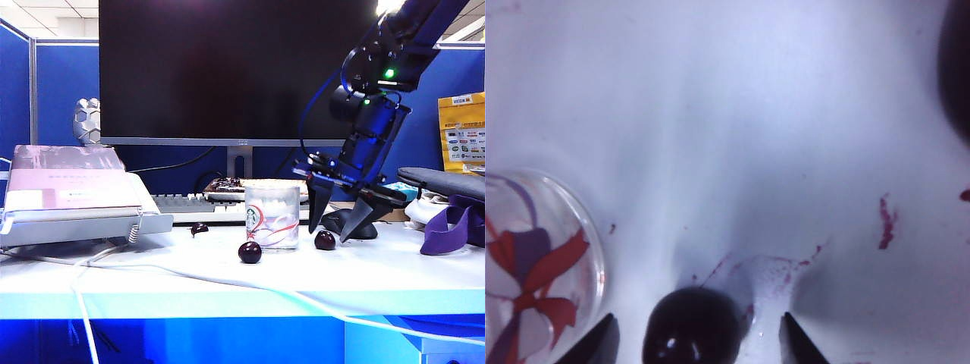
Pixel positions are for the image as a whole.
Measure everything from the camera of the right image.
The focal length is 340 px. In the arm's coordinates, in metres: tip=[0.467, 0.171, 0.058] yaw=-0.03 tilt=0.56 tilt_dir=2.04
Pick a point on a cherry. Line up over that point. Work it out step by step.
Cherry: pixel (691, 332)
Spot straight below the gripper: (713, 299)
Offset right in the picture: about -0.004 m
Offset up in the picture: about -0.007 m
Picture right, in the arm's axes = (cos(yaw), sin(yaw)) = (cos(-0.03), sin(-0.03)) = (1.000, -0.030)
Picture up, in the arm's axes = (-sin(yaw), cos(yaw)) = (0.030, 1.000)
Move = offset right * picture right + offset up * picture up = -0.004 * (1.000, -0.030) + (-0.007) * (0.030, 1.000) = (-0.004, -0.007) m
New position = tip + move = (0.467, 0.171) + (-0.004, -0.007) = (0.463, 0.164) m
Length of the move = sqrt((-0.004)^2 + (-0.007)^2) = 0.008 m
Lined up already (within 0.02 m)? 0.008 < 0.02, so yes
